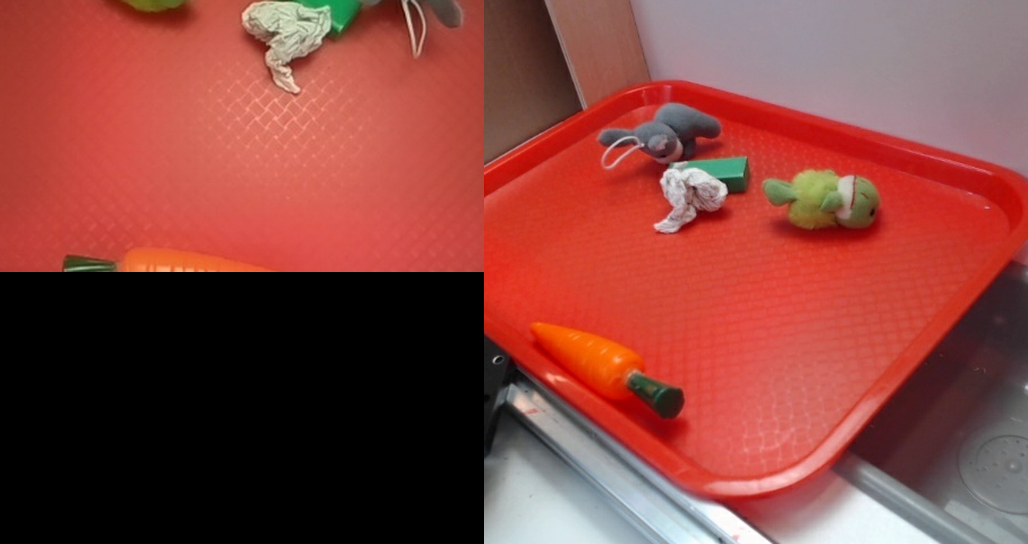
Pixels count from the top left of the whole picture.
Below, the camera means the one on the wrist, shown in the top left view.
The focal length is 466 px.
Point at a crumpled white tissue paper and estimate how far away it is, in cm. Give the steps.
Pixel: (284, 33)
Endpoints: (242, 17), (311, 51)
Size in the image = sqrt((311 - 242)^2 + (51 - 17)^2) = 77 px
True size ≈ 4.5 cm
Distance = focal length * true size / size in the image = 466 * 4.5 / 77 = 27.2 cm
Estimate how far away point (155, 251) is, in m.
0.26
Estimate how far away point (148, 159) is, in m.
0.28
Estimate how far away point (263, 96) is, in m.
0.29
